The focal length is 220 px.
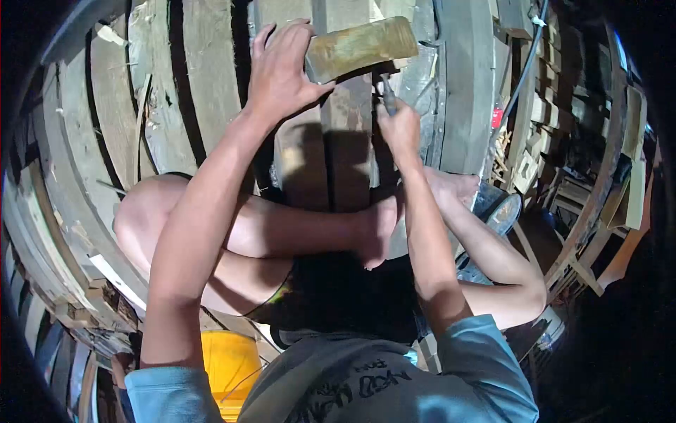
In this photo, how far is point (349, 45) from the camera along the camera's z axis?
0.21m

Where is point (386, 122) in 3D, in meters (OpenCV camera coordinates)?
(0.090, -0.164, 0.347)

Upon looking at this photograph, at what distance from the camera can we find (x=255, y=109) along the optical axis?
0.22 metres

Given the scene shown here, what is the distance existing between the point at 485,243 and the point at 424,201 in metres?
0.22

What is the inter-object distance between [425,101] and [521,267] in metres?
0.47

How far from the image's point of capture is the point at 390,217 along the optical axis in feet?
1.33

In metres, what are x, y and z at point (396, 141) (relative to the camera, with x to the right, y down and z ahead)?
(0.103, -0.126, 0.342)

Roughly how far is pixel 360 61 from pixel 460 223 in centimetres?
38.4

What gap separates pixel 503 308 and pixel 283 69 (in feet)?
1.87

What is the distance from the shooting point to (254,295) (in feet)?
0.93

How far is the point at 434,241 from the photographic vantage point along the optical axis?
315 mm

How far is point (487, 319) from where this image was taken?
0.700 feet

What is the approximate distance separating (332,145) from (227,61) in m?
0.21

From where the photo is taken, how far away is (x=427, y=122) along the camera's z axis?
49.5 cm

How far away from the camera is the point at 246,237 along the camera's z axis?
0.27 m

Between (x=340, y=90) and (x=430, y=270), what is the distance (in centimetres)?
30.7

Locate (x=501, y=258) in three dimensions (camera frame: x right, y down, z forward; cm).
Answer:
(36.8, 9.4, 36.8)

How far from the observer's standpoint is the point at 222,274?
9.81 inches
